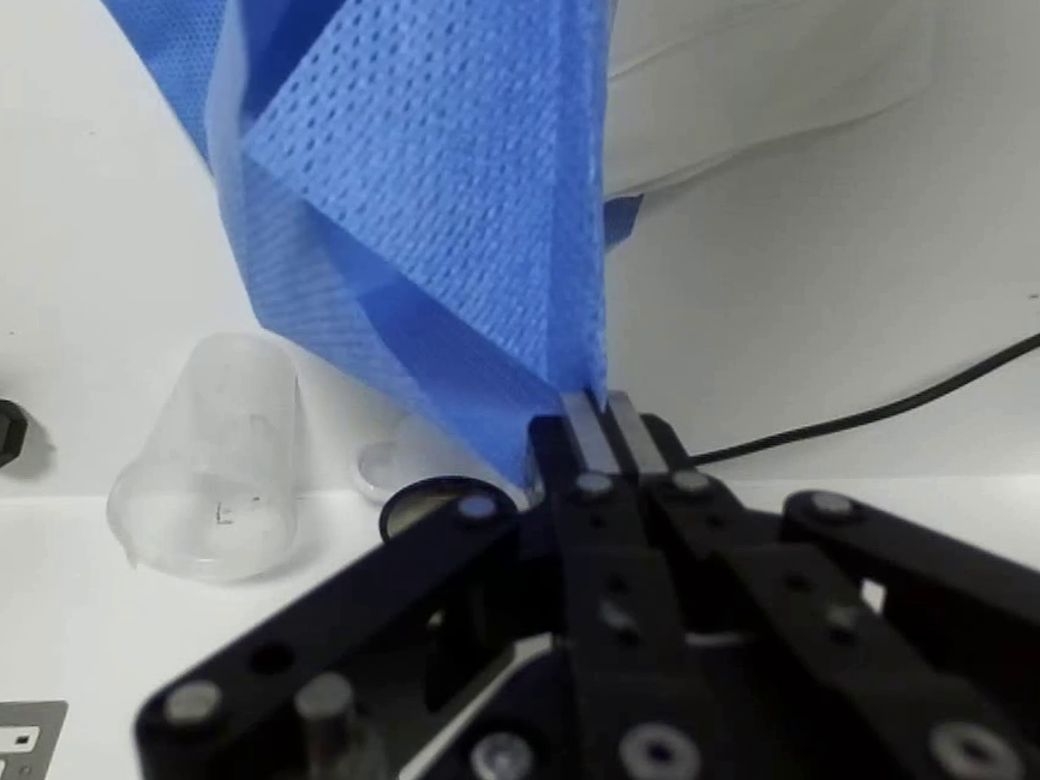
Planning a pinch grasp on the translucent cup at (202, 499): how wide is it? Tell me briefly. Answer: Just about 0.086 meters.
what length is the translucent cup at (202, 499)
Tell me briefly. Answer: It measures roughly 0.148 meters.
